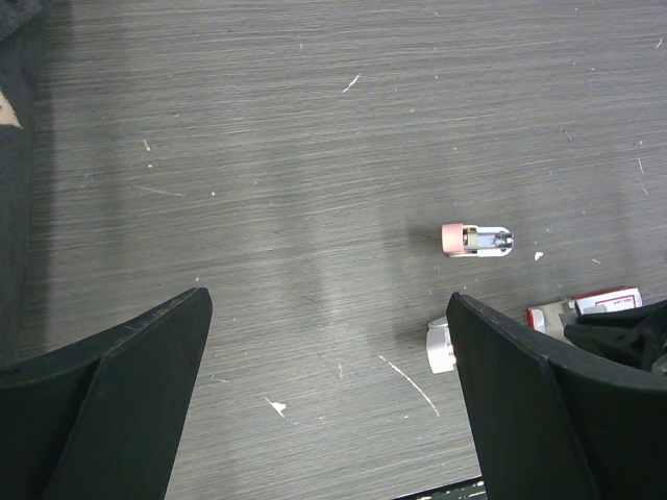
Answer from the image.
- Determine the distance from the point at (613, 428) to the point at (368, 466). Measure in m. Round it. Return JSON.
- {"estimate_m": 0.33}
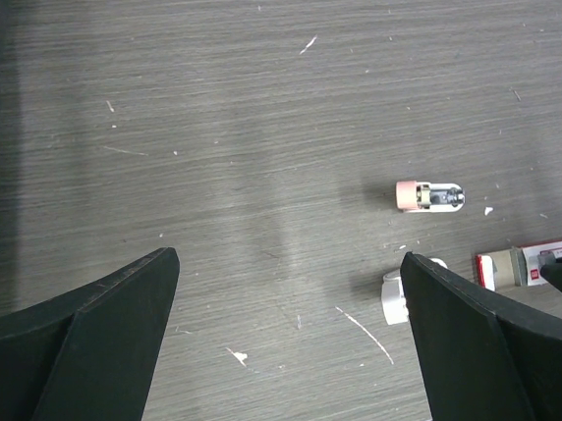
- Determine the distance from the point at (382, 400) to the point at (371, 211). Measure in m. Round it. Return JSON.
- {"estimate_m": 0.18}
